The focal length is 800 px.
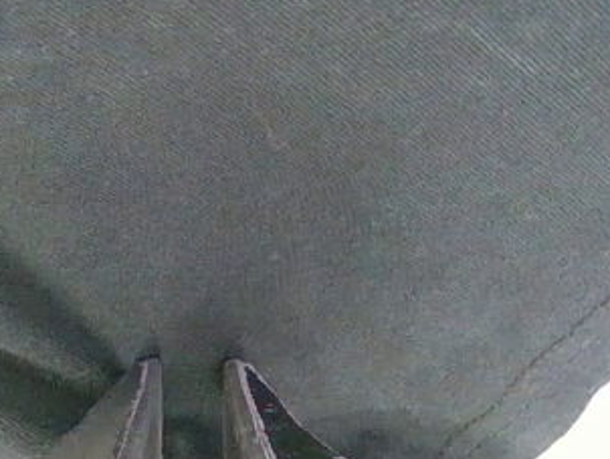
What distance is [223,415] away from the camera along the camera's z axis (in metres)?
0.143

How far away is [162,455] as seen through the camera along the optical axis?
5.97 inches

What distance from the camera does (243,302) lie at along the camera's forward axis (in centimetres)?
13.4

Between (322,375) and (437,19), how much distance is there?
0.066 metres

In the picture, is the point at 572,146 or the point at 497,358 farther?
the point at 497,358

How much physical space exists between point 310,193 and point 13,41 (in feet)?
0.159

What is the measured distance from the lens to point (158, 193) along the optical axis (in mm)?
120

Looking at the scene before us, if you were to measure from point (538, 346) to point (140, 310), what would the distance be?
0.069 meters

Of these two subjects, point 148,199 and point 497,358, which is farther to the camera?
point 497,358

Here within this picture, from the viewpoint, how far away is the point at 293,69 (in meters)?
0.113

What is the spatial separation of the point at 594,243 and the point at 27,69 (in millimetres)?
91

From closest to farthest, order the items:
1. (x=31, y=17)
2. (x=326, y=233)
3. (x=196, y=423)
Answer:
(x=31, y=17) < (x=326, y=233) < (x=196, y=423)

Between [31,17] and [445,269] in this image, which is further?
[445,269]

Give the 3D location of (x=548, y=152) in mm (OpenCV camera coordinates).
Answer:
(35, -11, 123)

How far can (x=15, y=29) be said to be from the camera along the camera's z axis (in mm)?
104

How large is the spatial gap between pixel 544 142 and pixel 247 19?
0.155ft

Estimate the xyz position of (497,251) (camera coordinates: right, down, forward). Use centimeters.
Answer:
(3.0, 0.4, 13.2)

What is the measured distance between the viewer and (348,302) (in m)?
0.136

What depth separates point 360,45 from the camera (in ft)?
0.365

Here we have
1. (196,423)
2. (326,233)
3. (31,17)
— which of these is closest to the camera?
(31,17)

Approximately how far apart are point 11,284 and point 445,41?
7.6cm

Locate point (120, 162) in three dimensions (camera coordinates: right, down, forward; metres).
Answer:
(-0.027, -0.010, 0.117)

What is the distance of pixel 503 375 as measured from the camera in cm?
14.6
